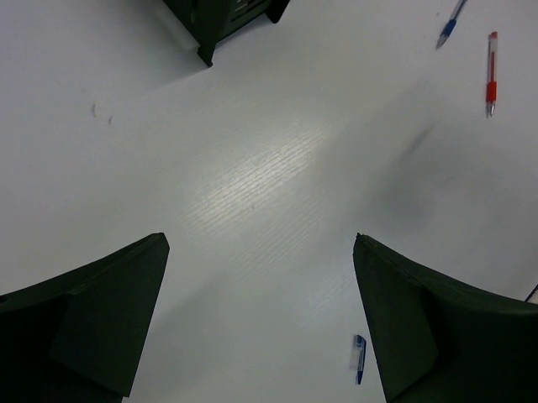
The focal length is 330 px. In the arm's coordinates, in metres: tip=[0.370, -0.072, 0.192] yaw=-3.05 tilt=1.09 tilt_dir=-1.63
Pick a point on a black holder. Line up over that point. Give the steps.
Black holder: at (210, 20)
Spot straight below the gripper: (214, 257)
Gap right in the image ≈ -0.016 m
Gap up in the image ≈ 0.204 m
Image right, in the arm's axes = (cos(yaw), sin(yaw)) = (cos(-3.05), sin(-3.05)) = (-0.996, -0.091)
Image up, in the arm's axes = (-sin(yaw), cos(yaw)) = (0.091, -0.996)
Move = gap right * image right + gap up * image up = -0.016 * (-0.996, -0.091) + 0.204 * (0.091, -0.996) = (0.034, -0.202) m
Goal = tip + move = (0.370, -0.072) + (0.034, -0.202) = (0.404, -0.274) m
Length of the move = sqrt(0.034^2 + (-0.202)^2) = 0.205 m
Lined up already (within 0.02 m)? 0.205 >= 0.02, so no
